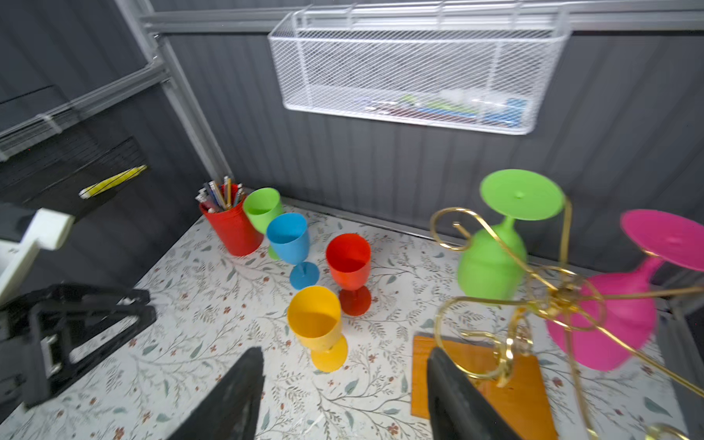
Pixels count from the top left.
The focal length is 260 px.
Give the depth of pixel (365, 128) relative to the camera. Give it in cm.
About 58.6 cm.
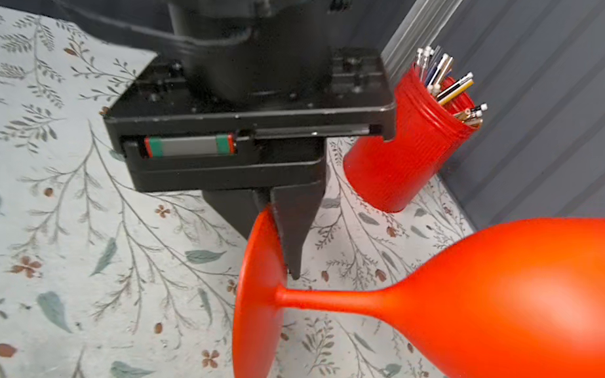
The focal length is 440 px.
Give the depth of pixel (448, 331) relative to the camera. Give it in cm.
About 16.1 cm.
